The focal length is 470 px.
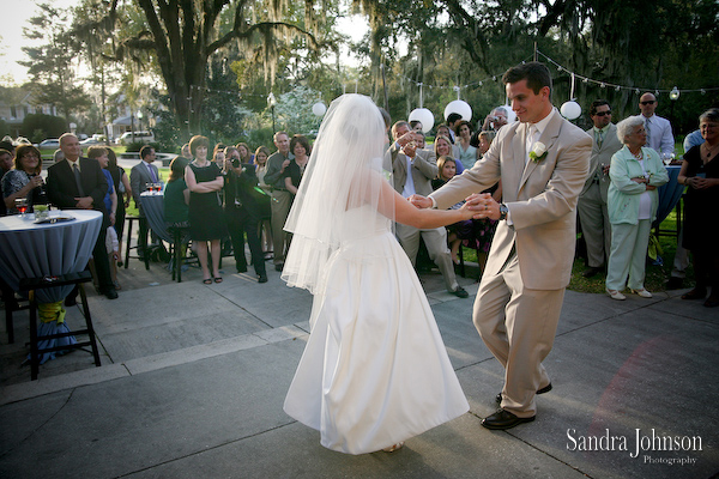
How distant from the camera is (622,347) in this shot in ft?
13.8

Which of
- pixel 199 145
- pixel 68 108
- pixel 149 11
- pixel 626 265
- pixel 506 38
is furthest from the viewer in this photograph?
pixel 68 108

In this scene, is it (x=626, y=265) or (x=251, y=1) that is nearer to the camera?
(x=626, y=265)

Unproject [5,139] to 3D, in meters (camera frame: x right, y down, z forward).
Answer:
(-7.13, -2.02, 9.55)

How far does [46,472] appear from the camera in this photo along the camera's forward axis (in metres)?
2.70

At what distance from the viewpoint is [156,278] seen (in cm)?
725

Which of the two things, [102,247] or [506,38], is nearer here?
[102,247]

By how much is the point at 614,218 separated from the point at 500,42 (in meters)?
15.8

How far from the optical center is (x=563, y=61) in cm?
1898

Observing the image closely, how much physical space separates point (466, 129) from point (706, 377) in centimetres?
534

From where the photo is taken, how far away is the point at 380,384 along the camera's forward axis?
8.32ft

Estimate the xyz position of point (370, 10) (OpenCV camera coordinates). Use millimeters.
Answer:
(388, -7815, 16156)

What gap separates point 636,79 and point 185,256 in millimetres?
17600

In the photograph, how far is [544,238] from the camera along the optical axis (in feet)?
9.57

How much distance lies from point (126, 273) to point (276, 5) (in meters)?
12.6

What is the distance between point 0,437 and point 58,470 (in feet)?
2.27

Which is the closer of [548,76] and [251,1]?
[548,76]

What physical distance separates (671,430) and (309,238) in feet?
8.36

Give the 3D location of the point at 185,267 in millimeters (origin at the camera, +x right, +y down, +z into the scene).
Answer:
(-2812, 454, 7652)

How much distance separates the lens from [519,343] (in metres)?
2.97

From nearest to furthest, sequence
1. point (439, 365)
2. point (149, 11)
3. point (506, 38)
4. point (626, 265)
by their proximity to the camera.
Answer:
point (439, 365) < point (626, 265) < point (149, 11) < point (506, 38)

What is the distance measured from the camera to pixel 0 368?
166 inches

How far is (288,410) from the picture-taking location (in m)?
2.79
